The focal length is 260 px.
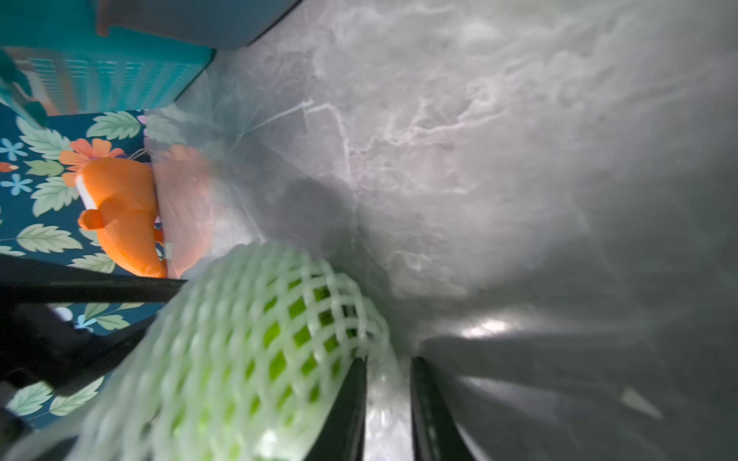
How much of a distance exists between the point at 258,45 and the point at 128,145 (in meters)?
0.579

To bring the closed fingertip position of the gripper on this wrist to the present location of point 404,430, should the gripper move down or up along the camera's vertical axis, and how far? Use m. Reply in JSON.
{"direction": "down", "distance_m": 0.029}

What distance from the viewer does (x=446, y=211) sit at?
8.3 centimetres

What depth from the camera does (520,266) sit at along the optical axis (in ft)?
0.230

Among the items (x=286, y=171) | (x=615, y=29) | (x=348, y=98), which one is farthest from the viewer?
(x=286, y=171)

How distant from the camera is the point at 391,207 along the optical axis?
9.8 centimetres

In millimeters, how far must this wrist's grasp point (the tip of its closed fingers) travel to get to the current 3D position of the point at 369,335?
13

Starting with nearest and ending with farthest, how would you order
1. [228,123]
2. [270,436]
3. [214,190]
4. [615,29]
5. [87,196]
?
[615,29] < [270,436] < [228,123] < [214,190] < [87,196]

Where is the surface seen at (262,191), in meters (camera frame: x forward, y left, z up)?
(0.174, 0.080, 0.021)

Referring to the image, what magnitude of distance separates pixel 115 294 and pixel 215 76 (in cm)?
17.0

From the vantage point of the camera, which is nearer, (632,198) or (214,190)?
(632,198)

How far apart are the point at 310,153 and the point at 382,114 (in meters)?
0.049

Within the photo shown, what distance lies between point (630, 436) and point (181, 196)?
17.57 inches

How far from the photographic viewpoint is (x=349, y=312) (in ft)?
0.334

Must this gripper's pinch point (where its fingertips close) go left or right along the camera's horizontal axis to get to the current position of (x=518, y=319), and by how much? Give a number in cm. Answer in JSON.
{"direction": "right", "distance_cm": 3.8}

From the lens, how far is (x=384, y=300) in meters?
0.107

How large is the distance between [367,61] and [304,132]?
0.163ft

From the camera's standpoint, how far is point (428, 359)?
9.5cm

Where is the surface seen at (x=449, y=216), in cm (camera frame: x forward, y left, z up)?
(8.3, -2.2, 0.3)

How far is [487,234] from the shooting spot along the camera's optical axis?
75 mm

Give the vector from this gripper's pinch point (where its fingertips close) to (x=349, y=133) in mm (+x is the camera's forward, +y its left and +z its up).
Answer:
(14, 14, 87)

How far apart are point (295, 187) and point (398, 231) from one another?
0.076m

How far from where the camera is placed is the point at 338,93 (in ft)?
0.367

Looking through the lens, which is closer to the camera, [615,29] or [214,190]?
[615,29]

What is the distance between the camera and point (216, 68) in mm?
206

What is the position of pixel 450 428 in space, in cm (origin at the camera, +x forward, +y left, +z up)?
(6.6, -1.8, -4.9)

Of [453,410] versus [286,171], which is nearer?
[453,410]
